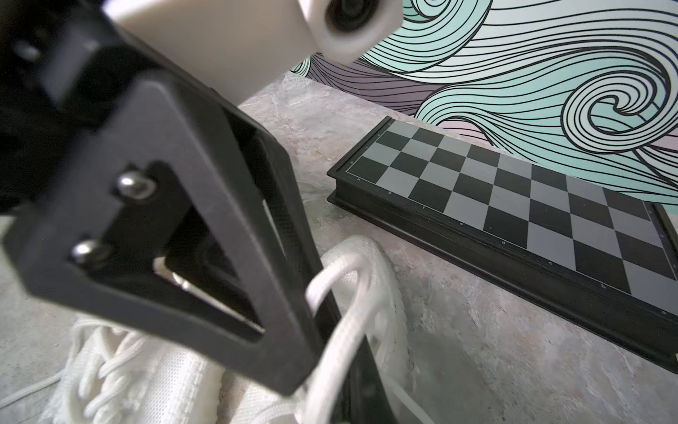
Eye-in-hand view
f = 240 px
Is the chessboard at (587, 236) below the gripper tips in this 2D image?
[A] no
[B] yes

[A]

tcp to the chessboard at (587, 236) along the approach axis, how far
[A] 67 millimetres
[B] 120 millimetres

[B]

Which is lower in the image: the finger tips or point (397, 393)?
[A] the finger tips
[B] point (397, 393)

[B]

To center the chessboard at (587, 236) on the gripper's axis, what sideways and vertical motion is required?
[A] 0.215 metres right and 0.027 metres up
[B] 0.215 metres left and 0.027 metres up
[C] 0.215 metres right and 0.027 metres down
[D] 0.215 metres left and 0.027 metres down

[C]

